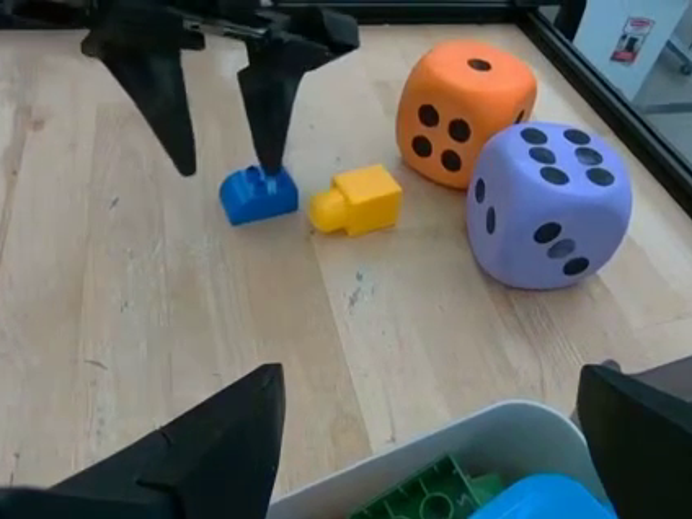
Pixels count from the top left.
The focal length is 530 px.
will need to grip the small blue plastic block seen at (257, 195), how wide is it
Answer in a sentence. The physical width of the small blue plastic block seen at (257, 195) comes out to 33 millimetres.
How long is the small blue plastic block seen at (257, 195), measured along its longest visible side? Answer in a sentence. A ruler laid along the small blue plastic block seen at (257, 195) would read about 47 millimetres.
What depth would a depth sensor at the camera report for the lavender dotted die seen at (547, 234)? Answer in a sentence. The depth of the lavender dotted die seen at (547, 234) is 300 millimetres.
